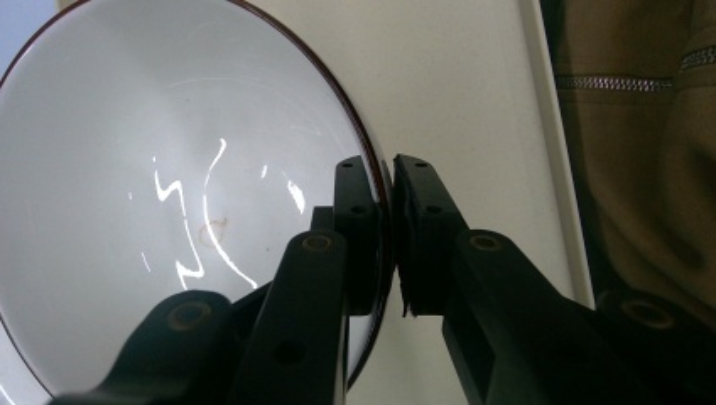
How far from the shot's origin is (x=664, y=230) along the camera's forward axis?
0.198 m

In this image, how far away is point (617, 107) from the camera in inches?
8.02

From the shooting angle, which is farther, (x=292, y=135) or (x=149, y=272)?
(x=149, y=272)

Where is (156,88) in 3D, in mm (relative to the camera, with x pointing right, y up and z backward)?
(-79, 44, -143)

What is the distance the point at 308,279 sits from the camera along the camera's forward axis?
65 millimetres

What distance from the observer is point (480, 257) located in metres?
0.069

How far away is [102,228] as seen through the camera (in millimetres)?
164

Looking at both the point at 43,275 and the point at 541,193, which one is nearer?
the point at 43,275

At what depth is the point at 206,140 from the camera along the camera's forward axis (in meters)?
0.156

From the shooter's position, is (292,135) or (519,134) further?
(519,134)

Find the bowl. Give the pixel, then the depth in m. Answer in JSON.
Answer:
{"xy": [169, 210], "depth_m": 0.167}

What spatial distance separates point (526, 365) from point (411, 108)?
176 millimetres

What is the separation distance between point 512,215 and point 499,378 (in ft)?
0.539

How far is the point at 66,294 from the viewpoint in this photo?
0.160 meters

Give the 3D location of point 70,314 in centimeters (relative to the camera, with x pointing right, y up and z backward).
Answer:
(-12.7, -5.0, -16.1)

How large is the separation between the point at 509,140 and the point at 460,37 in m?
0.062

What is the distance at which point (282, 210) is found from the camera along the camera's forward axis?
0.158 m
